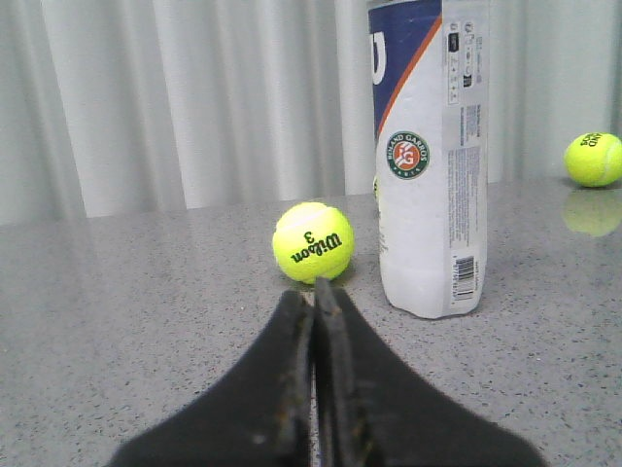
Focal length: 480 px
What's the spatial distance between pixel (x=586, y=174) and the tennis can at (x=430, y=156), in cm? Spell it out.
thirty-eight centimetres
Give me the range from the camera to pixel (x=179, y=390). Give it in cm. Spell it out.
twenty-eight centimetres
In terms of distance to the camera, which is greater: pixel (x=337, y=16) or the tennis can at (x=430, y=156)?
pixel (x=337, y=16)
distance camera pixel (x=547, y=351)
Give it in cm. Spell it out.
twenty-eight centimetres
